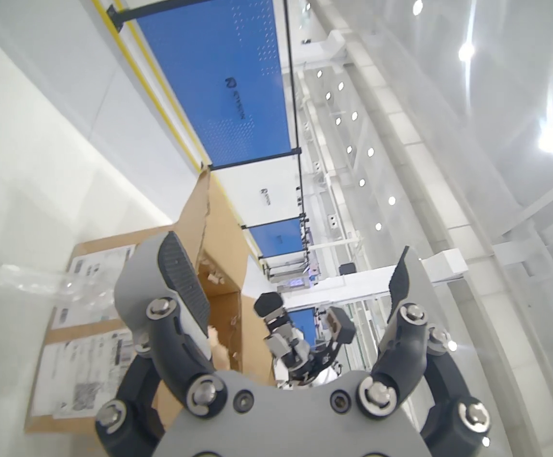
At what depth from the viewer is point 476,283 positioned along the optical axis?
12.621 ft

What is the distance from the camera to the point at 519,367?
122.89 inches

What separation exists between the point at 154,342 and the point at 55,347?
1.001 feet

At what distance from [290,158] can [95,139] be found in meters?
1.913

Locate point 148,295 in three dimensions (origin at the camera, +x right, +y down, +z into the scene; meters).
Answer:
(-0.046, 0.024, 0.084)

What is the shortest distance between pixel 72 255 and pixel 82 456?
0.892 feet

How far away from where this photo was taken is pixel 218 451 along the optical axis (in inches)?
1.87

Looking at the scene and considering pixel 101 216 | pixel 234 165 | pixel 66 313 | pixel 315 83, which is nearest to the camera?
pixel 66 313

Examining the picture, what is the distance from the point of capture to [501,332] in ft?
11.179

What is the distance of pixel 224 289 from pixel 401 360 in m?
0.536

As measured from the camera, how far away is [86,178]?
390 millimetres

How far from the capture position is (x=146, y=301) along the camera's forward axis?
83mm

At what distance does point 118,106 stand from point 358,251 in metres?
5.990

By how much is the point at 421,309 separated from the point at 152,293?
9.8cm

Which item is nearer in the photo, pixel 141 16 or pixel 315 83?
pixel 141 16

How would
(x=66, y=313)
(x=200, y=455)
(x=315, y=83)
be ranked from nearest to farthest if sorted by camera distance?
(x=200, y=455) → (x=66, y=313) → (x=315, y=83)

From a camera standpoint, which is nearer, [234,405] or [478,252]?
[234,405]

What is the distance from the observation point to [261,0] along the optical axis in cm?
152.6

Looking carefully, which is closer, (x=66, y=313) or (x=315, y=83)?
(x=66, y=313)

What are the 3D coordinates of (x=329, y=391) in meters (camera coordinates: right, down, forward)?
(0.014, 0.043, 0.058)

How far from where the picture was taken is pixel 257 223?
149.59 inches

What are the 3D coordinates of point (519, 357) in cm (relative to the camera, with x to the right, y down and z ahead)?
(406.6, 216.1, 318.2)

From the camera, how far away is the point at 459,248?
13.622 feet
